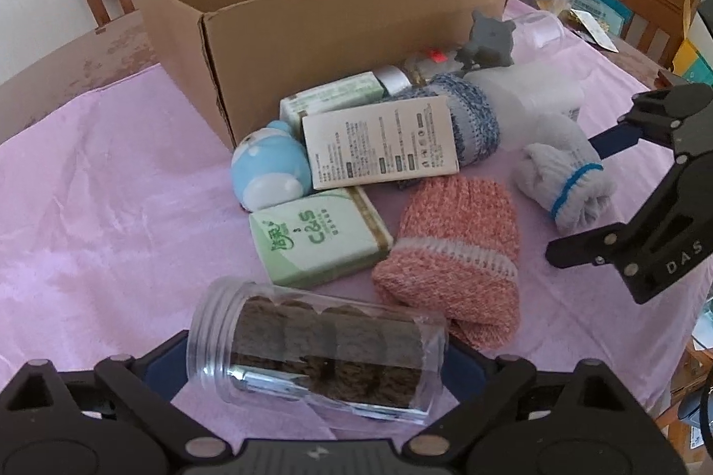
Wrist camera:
grip width for the blue toy at [269, 163]	1.6 inches
dist the blue toy at [269, 163] to the cardboard box at [258, 22]	3.2 inches
